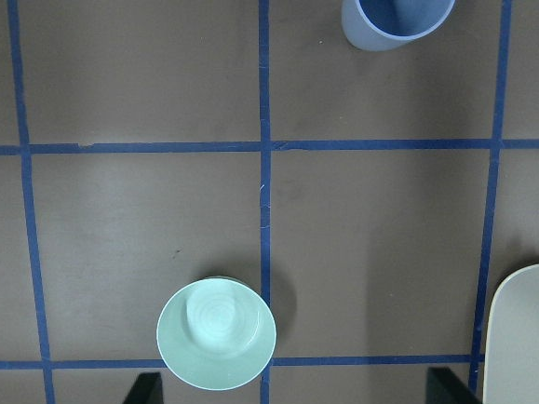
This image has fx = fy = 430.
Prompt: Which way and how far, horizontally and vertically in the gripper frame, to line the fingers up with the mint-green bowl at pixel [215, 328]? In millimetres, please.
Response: 62 millimetres left, then 93 millimetres down

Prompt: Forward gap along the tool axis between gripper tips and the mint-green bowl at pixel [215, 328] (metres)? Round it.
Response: 0.31 metres

